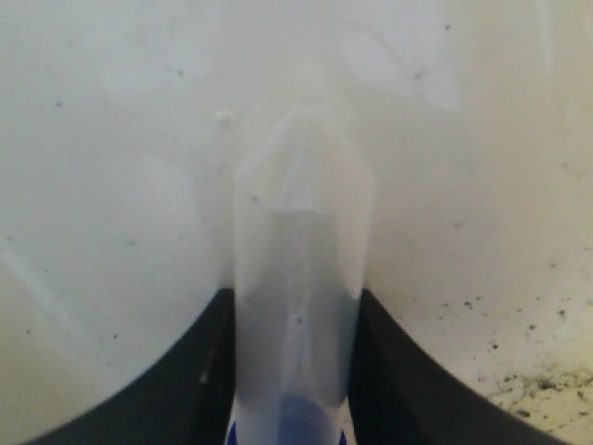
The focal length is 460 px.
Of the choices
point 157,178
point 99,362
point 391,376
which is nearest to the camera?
point 391,376

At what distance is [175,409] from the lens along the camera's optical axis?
6.6 cm

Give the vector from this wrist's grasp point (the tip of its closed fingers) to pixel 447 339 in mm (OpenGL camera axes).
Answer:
(42, -5, -4)

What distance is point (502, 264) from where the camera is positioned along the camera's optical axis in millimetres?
112

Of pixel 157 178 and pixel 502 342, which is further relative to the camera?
pixel 502 342

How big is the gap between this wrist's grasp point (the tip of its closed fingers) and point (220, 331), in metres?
0.03

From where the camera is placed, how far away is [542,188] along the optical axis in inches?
3.99

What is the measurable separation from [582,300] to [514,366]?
1.06 inches

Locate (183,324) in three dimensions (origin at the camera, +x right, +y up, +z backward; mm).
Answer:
(-29, -31, -119)

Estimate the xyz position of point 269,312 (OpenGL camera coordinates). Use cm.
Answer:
(-0.6, -2.5, -10.6)

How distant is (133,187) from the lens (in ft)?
0.32

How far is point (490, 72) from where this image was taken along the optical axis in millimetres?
88

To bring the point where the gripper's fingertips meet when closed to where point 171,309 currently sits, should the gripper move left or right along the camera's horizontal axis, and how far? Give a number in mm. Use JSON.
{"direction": "left", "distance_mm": 31}

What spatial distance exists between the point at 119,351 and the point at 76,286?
24 millimetres

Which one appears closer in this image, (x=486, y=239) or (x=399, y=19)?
(x=399, y=19)

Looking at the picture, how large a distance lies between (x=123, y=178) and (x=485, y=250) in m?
0.08

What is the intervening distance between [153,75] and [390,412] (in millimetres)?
70

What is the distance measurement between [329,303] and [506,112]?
56 millimetres

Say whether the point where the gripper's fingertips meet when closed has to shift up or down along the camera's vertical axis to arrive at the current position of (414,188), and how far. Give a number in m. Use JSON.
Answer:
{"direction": "up", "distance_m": 0.036}

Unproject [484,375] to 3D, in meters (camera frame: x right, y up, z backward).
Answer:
(0.054, -0.049, -0.132)

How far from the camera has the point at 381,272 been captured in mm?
112

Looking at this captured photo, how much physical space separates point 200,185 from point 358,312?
49 millimetres

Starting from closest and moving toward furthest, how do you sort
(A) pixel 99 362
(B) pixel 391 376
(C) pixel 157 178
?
1. (B) pixel 391 376
2. (C) pixel 157 178
3. (A) pixel 99 362

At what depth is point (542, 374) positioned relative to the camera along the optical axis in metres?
0.13

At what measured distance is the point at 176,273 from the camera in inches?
4.36

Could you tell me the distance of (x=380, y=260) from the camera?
110mm
